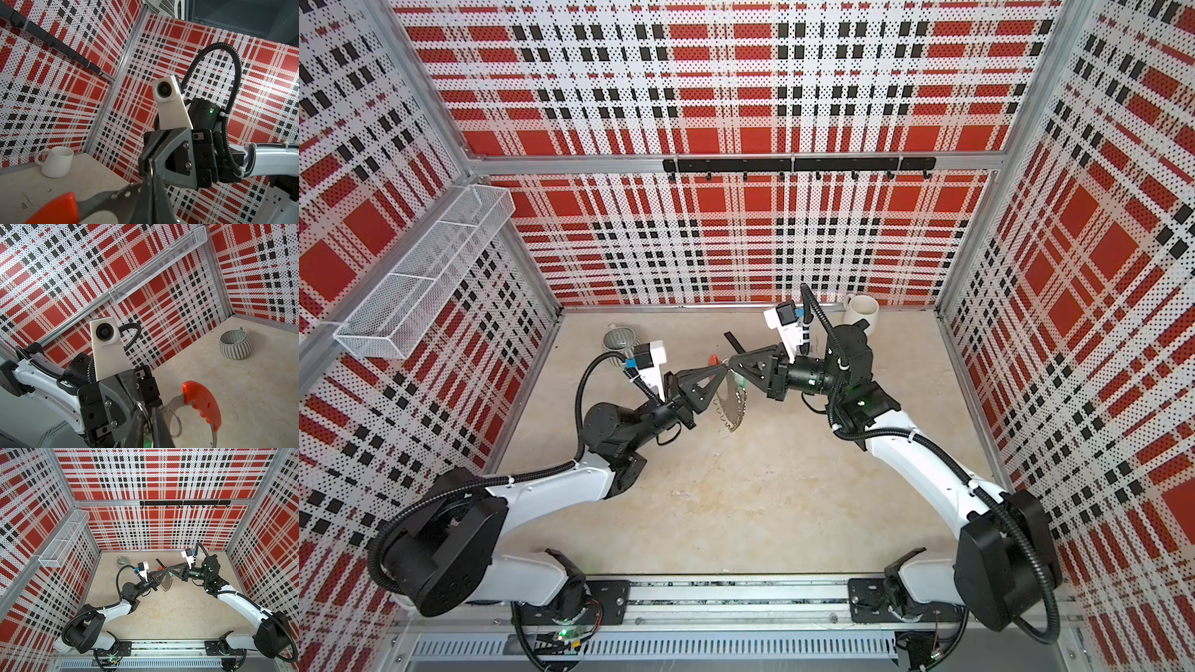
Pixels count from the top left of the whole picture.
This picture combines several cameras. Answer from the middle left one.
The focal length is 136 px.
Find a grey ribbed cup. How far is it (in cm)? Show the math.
Location: (234, 346)
Opposite edges: (230, 330), (240, 359)
Span in the image = sqrt((240 - 230)**2 + (359 - 330)**2) = 31 px
Physical span ~ 11.0 cm
Distance = focal length * physical span / span in the image = 136 * 11.0 / 31 = 48.3 cm
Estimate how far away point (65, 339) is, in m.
0.665
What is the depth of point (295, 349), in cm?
42.2
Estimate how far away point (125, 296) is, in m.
0.563
